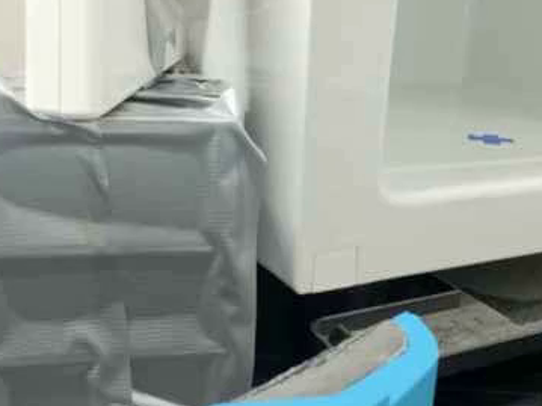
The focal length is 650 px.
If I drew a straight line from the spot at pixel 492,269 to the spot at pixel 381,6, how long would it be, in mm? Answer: 147 millimeters.
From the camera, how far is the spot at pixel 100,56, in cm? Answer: 18.4 centimeters.
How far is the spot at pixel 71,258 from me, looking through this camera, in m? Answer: 0.199 meters.
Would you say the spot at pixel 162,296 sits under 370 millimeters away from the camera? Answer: Yes.
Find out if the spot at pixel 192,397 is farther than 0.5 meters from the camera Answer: No.
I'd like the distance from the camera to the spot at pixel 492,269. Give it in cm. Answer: 30.5 centimeters.
